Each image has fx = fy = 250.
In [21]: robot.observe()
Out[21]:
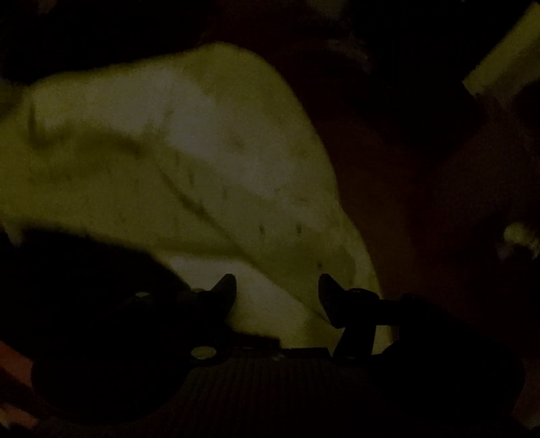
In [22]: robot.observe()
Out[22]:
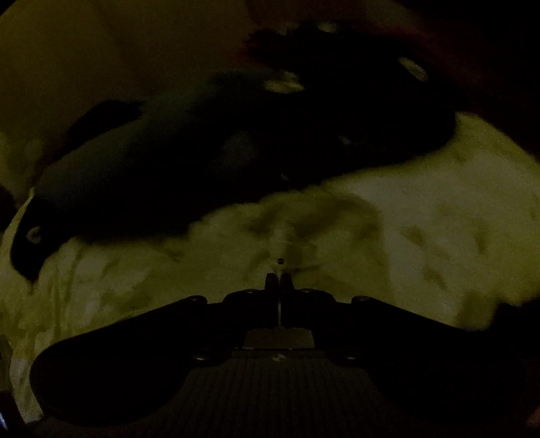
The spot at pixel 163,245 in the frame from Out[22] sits forty-one centimetres from the camera.
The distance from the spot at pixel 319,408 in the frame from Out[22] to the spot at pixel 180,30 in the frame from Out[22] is one hundred fifty-seven centimetres.
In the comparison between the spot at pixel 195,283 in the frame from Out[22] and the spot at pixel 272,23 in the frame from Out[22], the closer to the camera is the spot at pixel 195,283 in the frame from Out[22].
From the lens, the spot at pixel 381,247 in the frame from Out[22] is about twenty-eight centimetres away.
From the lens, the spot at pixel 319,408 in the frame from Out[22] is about four centimetres away.
